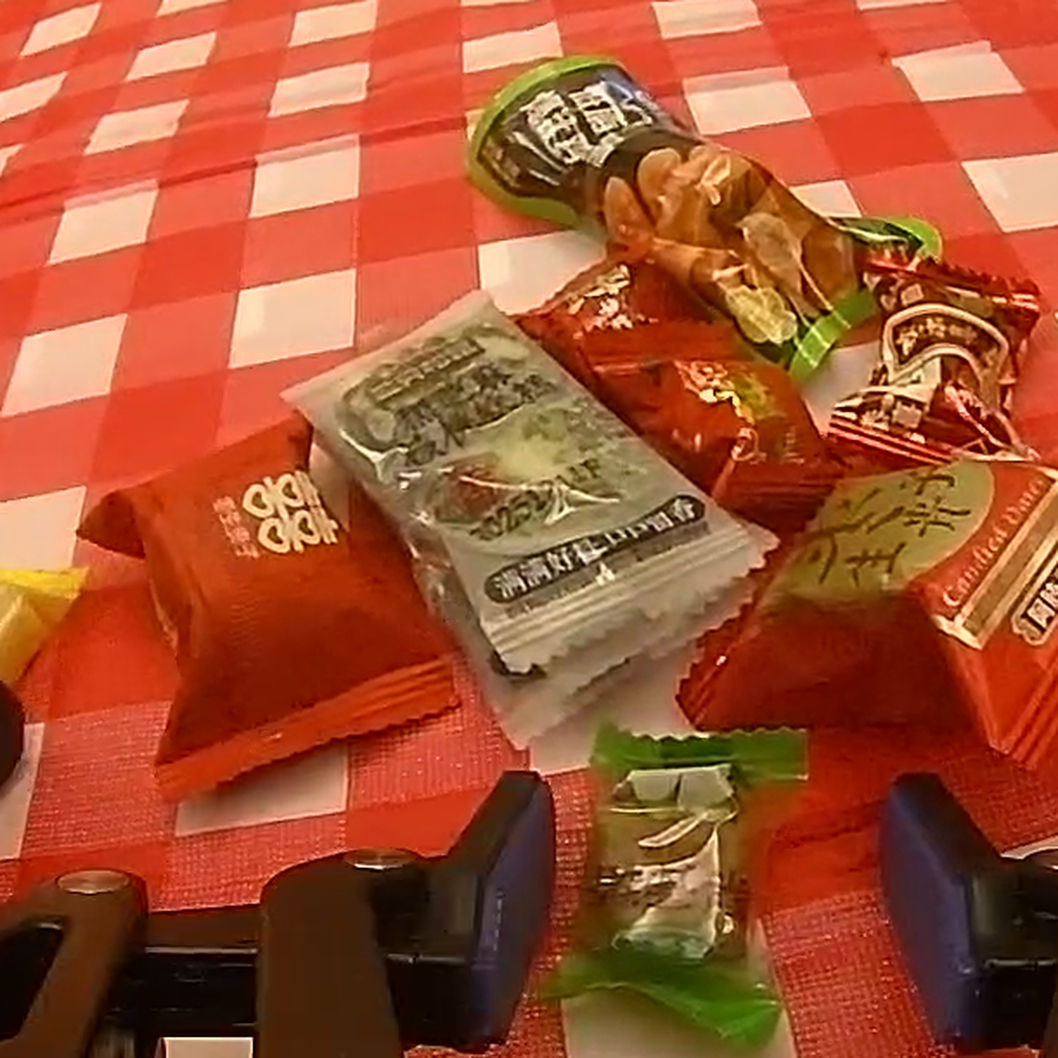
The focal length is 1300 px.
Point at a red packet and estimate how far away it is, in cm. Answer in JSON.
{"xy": [984, 596], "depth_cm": 15.3}
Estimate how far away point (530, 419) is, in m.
0.207
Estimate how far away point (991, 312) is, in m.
0.232
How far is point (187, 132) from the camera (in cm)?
33.4
